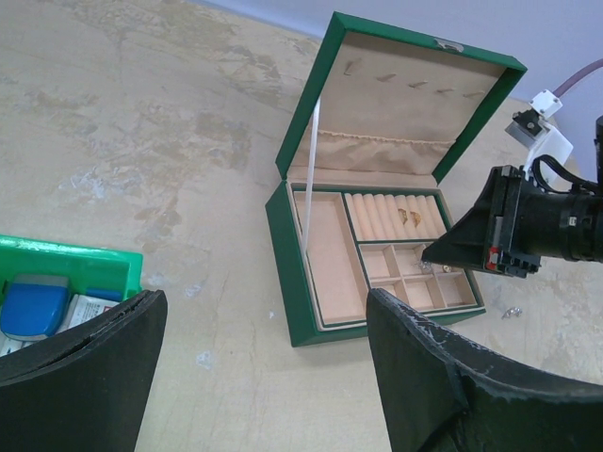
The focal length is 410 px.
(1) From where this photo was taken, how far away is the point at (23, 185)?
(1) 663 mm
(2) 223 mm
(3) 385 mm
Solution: 3
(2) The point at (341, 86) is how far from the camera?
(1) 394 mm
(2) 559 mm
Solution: 1
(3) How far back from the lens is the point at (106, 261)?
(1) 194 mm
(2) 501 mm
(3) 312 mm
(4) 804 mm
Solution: 3
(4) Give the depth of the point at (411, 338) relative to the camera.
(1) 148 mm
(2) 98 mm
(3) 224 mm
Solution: 2
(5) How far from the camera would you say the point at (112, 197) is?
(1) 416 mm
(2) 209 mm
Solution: 1
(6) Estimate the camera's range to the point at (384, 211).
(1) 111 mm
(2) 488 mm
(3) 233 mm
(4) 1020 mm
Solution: 2
